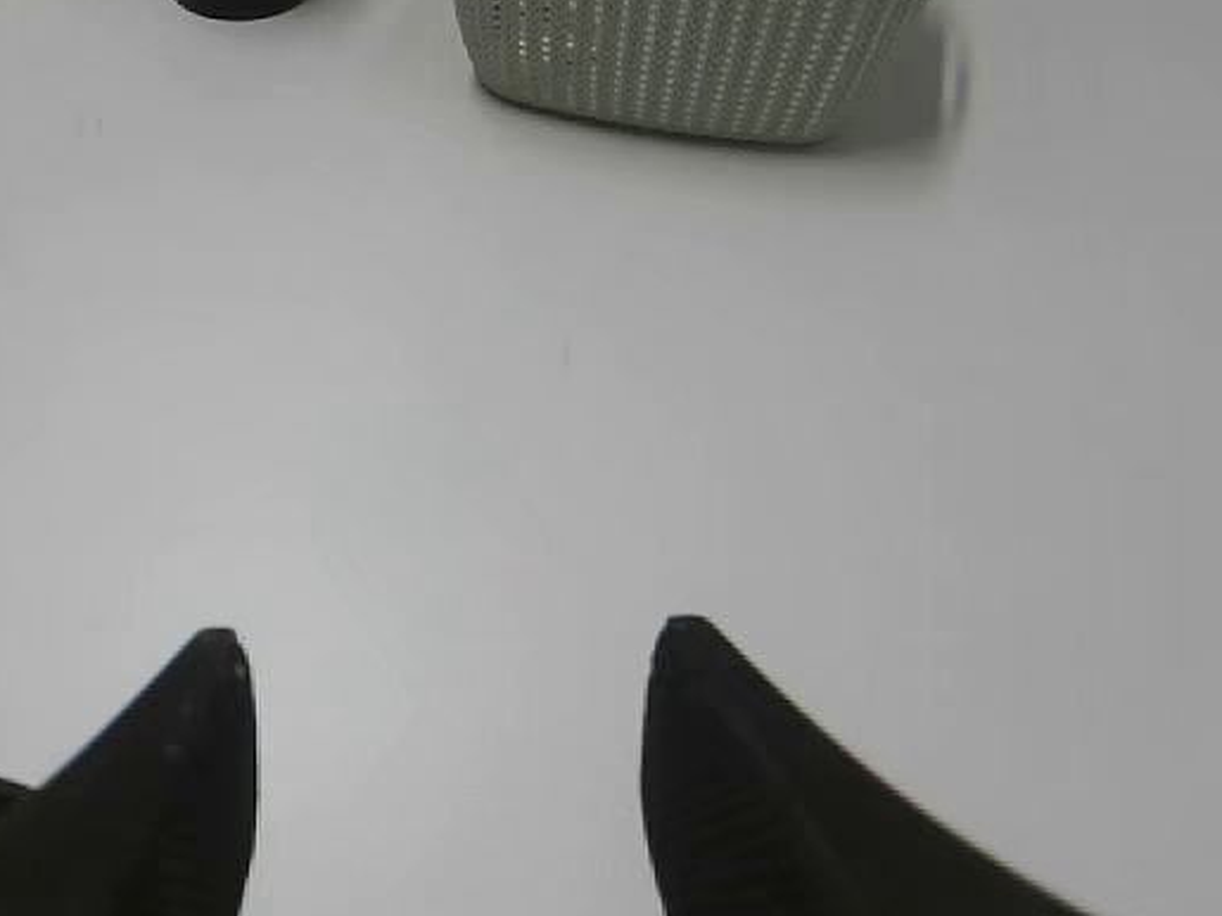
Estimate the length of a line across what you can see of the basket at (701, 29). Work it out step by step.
Real span ≈ 17.7 cm
Edge pixels: (466, 46), (895, 46)
Span in pixels = 895 − 466 = 429 px
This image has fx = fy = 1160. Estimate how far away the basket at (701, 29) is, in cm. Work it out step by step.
Depth = focal length × real span / span in pixels = 1160 × 17.7 / 429 = 47.9 cm
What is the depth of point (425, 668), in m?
0.367
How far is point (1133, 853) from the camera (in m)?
0.336
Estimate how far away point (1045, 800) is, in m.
0.344
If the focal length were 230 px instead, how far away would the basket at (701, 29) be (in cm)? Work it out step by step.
Depth = focal length × real span / span in pixels = 230 × 17.7 / 429 = 9.5 cm
